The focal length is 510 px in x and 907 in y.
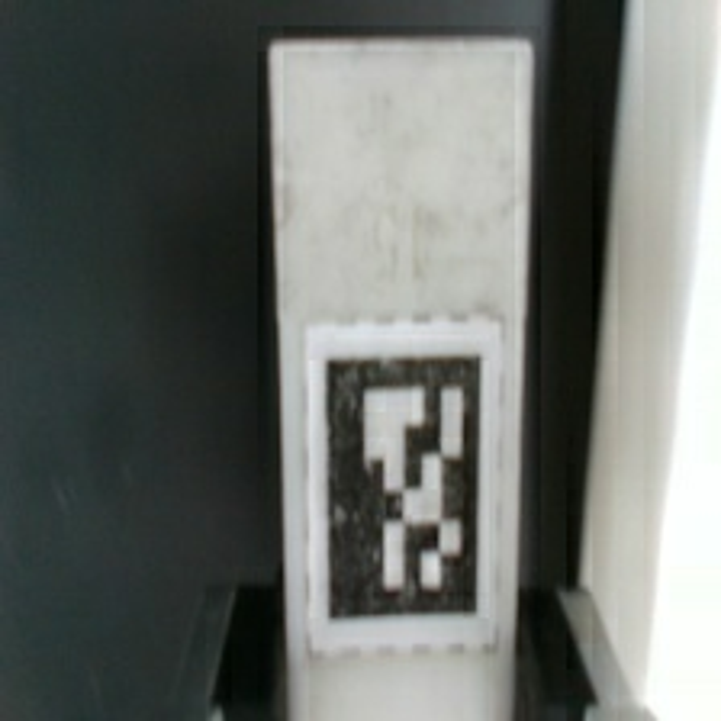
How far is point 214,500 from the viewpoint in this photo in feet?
0.38

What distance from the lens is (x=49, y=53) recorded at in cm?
10.1

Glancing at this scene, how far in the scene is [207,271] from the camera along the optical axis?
109 millimetres

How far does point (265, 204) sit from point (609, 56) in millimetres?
76

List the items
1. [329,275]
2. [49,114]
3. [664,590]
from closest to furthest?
1. [329,275]
2. [49,114]
3. [664,590]

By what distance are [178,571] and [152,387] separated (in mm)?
25

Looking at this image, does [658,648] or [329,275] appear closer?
[329,275]

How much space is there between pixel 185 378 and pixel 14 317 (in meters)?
0.04

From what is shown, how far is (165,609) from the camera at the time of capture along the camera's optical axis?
118 mm

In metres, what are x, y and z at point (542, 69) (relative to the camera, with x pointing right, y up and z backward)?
(0.038, 0.034, -0.108)

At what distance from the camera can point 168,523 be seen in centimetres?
11.5

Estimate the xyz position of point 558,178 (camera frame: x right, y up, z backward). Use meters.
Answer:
(0.042, 0.022, -0.111)

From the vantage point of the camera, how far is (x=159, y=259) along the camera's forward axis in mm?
108

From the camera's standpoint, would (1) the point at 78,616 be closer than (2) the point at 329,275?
No

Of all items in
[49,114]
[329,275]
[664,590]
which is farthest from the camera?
[664,590]

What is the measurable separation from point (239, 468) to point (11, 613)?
55 millimetres

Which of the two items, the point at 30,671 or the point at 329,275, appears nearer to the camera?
the point at 329,275

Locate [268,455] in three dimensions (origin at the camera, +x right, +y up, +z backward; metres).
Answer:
(-0.022, -0.013, -0.115)

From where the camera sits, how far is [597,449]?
0.391 feet

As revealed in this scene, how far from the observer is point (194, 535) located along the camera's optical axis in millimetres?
116

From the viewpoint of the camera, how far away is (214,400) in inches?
4.43

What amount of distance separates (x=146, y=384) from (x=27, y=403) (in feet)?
0.08

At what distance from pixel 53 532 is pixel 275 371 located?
0.05 metres
